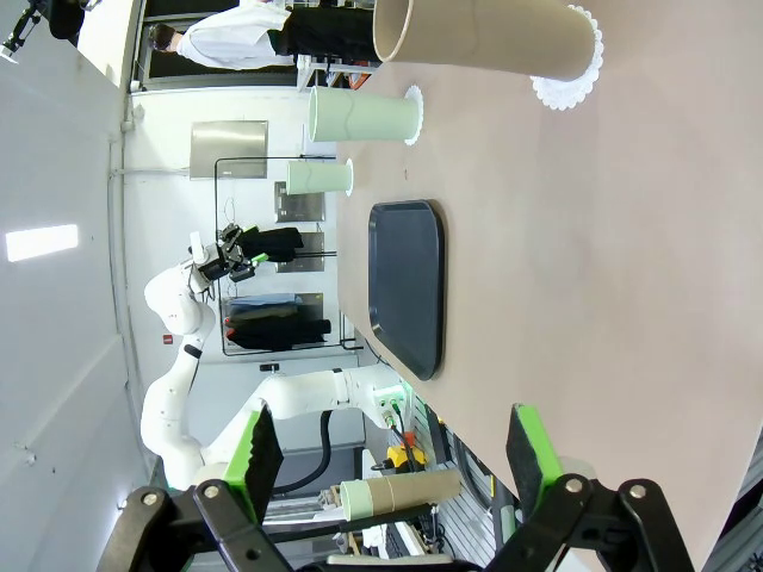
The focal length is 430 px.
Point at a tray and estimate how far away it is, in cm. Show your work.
Location: (408, 287)
Opposite edges: (407, 200), (407, 367)
Apparent size = 367 - 200 = 167 px
True size ~ 26.7 cm
Depth = focal length * true size / apparent size = 430 * 26.7 / 167 = 68.7 cm
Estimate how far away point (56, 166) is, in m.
2.329
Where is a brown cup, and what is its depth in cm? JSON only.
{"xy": [489, 36], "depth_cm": 24.4}
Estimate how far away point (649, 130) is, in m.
0.239
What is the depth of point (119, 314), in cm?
379.4
